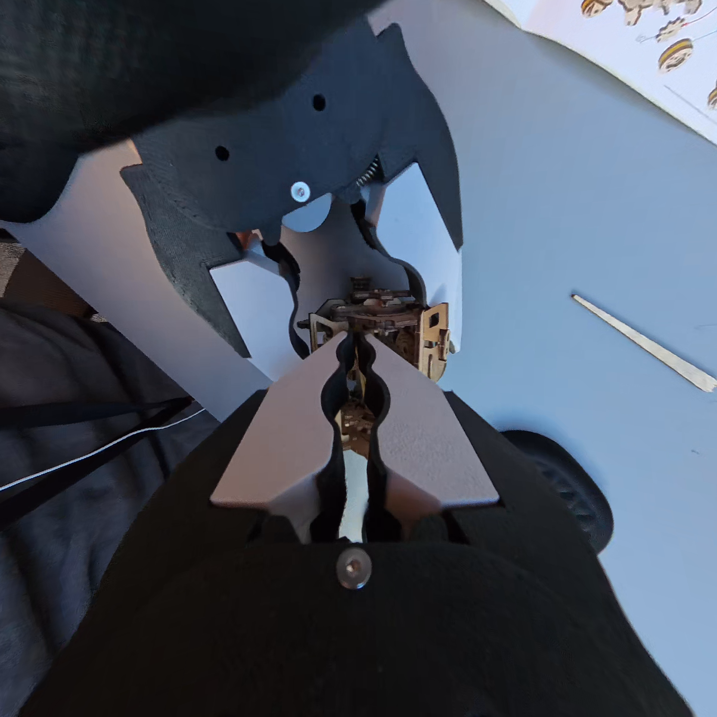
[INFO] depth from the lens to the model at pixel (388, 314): 5.7 in
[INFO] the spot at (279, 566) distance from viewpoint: 2.0 in
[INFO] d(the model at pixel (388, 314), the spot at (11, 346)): 10.8 in
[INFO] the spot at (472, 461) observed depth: 2.9 in
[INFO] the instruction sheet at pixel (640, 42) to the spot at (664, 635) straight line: 16.6 in
